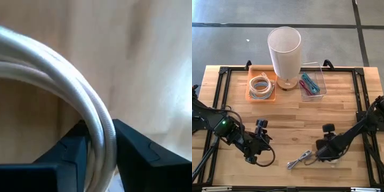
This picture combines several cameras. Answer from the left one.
<question>Give the distance from the end effector fingertips to the white coil at pixel (18, 58). Measure in mm. Roughly is fine. Spell it out.</question>
<answer>sixty-three millimetres</answer>
